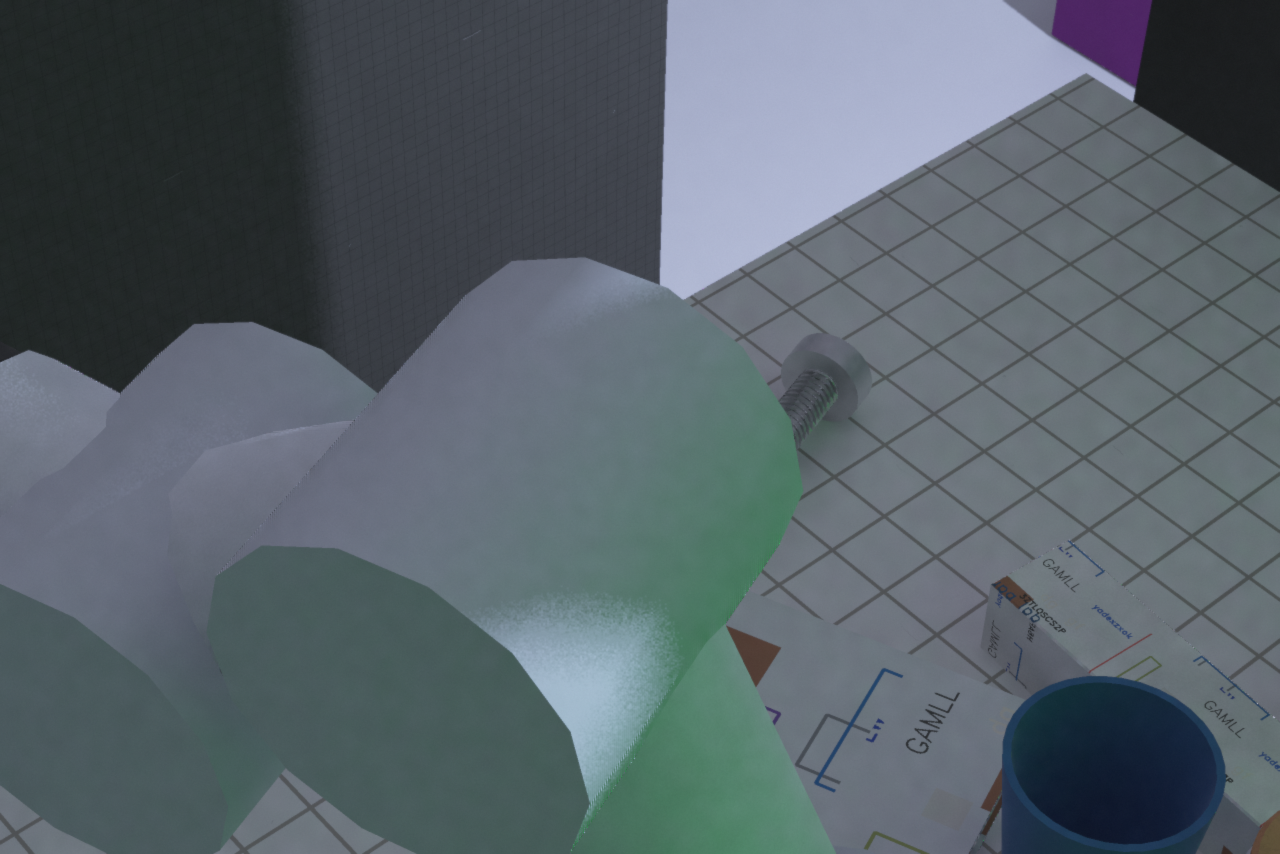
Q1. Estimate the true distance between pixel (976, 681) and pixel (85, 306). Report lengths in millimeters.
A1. about 617 millimetres

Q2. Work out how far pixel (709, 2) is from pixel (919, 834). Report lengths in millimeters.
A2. about 1716 millimetres

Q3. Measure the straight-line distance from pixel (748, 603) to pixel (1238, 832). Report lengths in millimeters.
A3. about 212 millimetres

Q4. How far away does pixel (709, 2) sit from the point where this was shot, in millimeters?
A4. about 2555 millimetres

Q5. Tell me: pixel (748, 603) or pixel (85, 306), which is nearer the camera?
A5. pixel (748, 603)

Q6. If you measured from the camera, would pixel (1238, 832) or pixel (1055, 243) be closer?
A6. pixel (1238, 832)

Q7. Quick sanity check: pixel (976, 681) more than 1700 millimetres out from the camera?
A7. nope

